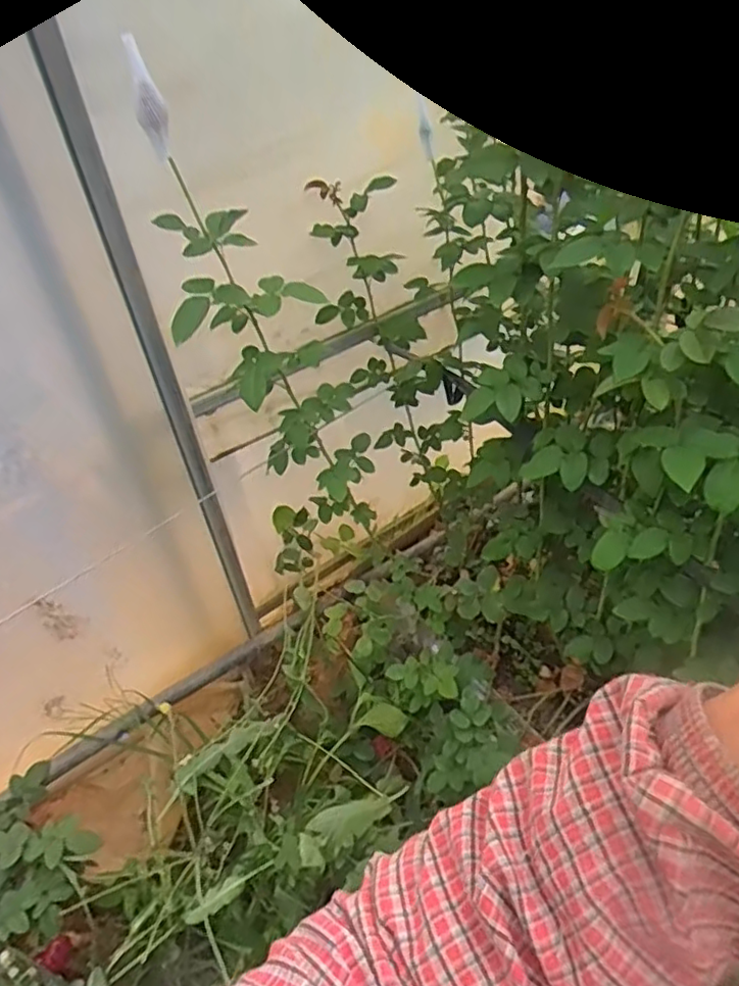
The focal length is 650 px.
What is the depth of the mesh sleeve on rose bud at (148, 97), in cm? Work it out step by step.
Edge pixels: (134, 38), (158, 157)
True size ~ 10.3 cm
Size in the image = sqrt((158 - 134)**2 + (157 - 38)**2) = 121 px
Depth = focal length * true size / size in the image = 650 * 10.3 / 121 = 55.3 cm
